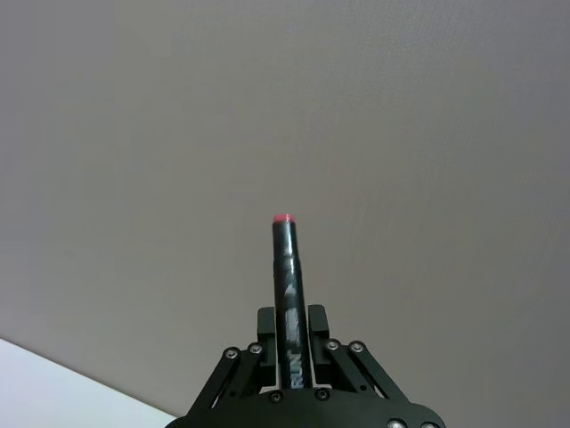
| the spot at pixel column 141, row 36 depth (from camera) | 24 centimetres. |
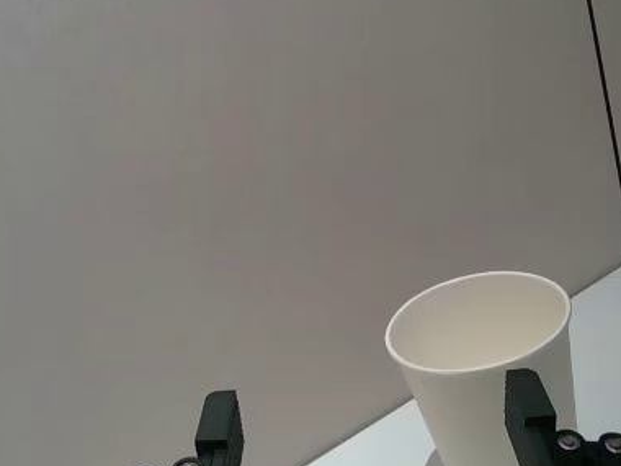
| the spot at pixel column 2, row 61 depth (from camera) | 31 centimetres. |
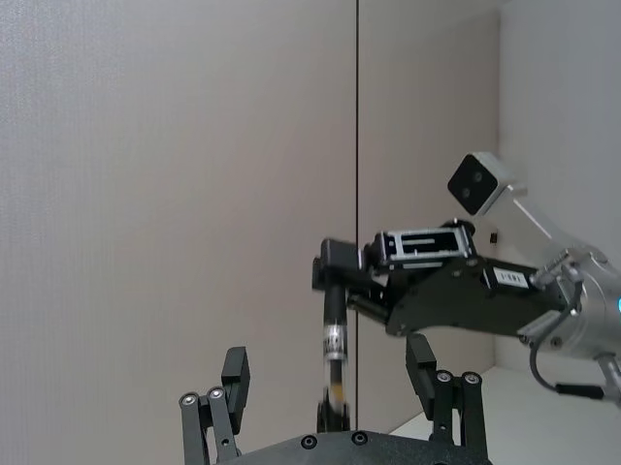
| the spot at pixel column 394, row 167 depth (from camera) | 50 centimetres. |
